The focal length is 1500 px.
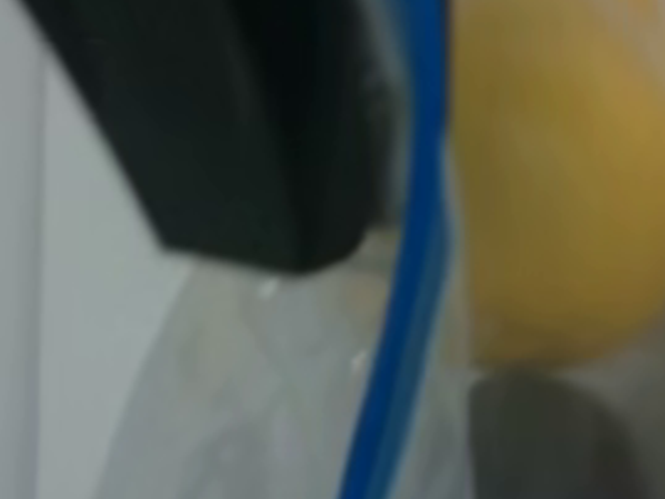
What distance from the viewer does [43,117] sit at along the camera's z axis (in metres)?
0.515

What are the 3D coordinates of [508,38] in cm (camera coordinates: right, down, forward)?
(2.5, -3.1, 22.1)

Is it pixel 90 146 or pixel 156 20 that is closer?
pixel 156 20

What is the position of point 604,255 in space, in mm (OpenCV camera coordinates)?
(40, 1, 227)

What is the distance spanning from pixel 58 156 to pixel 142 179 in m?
0.376

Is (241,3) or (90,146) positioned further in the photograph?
(90,146)

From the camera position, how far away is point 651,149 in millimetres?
227

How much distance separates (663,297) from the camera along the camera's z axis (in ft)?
0.786

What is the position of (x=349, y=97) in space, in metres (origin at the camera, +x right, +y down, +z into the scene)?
(0.001, -0.012, 0.117)

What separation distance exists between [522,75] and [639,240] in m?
0.031

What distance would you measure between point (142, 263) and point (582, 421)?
184 mm

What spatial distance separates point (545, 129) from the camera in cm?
22.2

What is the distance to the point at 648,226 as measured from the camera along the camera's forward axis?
229 millimetres

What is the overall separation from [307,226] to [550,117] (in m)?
0.111

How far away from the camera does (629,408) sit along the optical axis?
29.0 centimetres

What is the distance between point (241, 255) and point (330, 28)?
2.1 centimetres

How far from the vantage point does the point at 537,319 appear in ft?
0.776

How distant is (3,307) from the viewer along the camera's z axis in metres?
0.522

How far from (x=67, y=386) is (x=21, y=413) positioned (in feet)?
0.138

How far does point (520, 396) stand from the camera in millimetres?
315
